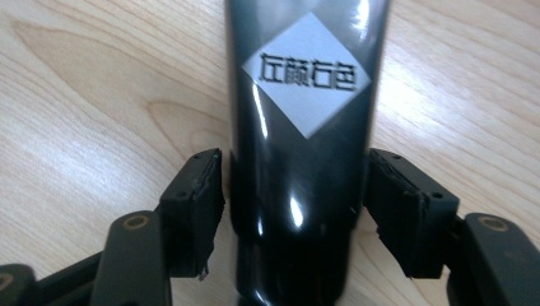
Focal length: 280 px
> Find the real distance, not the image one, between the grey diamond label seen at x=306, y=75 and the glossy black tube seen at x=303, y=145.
1.8 cm
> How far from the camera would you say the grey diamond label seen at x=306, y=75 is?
7.0 cm
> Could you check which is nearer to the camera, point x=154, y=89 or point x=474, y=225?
Point x=474, y=225
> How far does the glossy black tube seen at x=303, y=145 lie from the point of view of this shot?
7.2 cm
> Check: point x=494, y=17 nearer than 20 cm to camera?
Yes
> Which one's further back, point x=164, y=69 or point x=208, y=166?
Point x=164, y=69
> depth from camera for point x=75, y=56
10.4 cm
